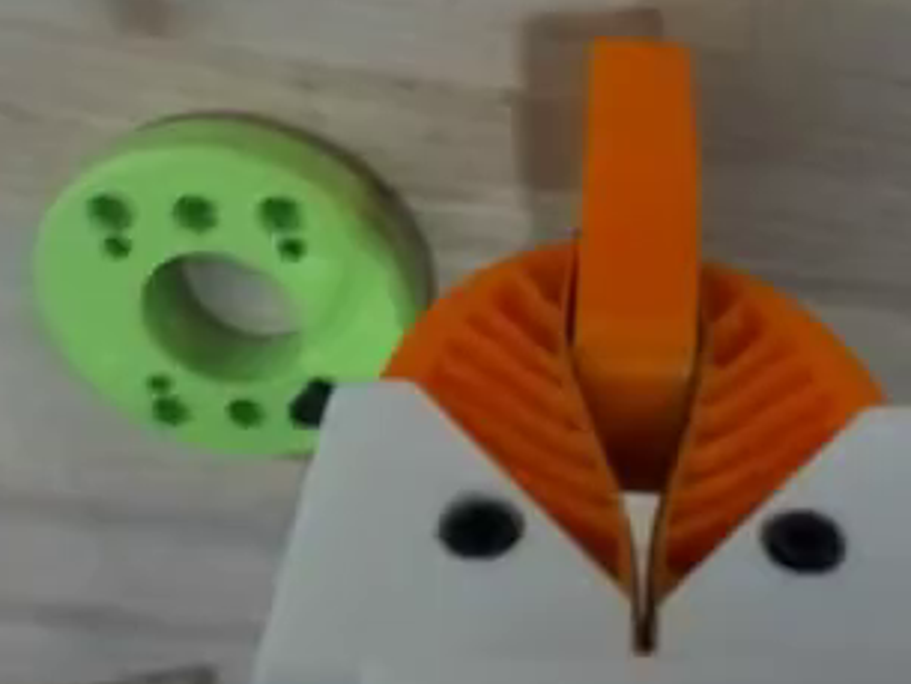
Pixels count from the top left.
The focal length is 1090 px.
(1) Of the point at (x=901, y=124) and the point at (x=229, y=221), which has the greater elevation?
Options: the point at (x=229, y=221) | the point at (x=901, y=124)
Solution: the point at (x=229, y=221)
